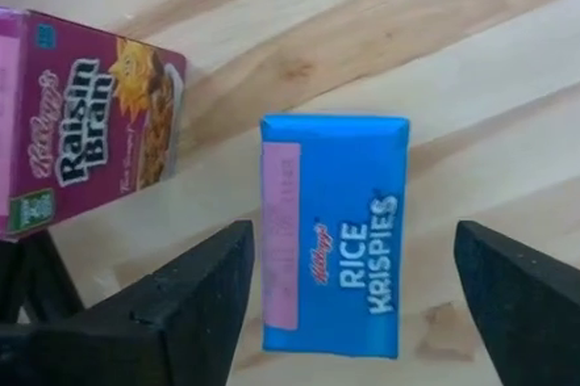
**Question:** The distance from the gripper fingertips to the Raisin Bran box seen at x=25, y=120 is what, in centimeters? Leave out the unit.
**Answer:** 10.6

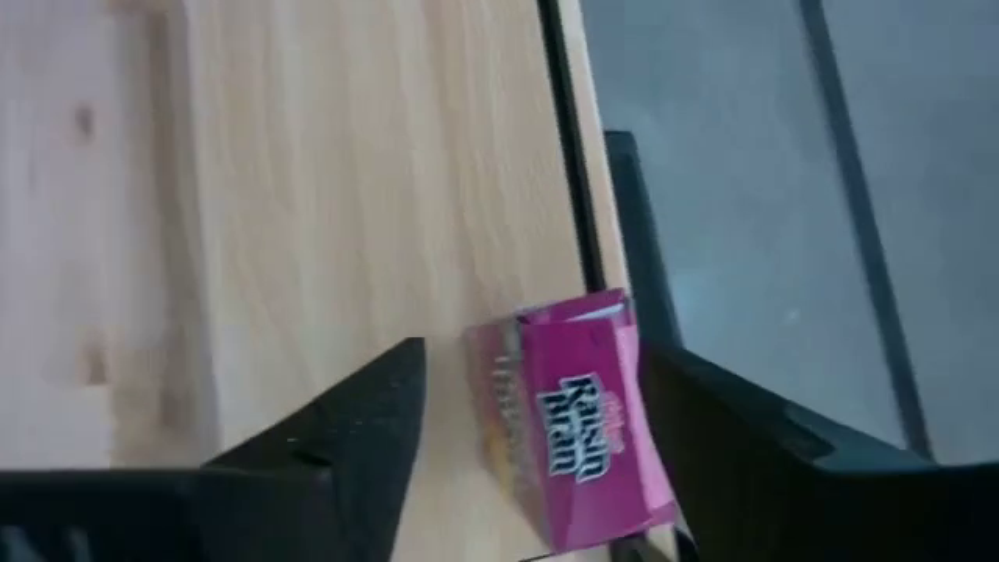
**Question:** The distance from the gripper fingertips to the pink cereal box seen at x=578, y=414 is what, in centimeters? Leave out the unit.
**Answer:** 4.7

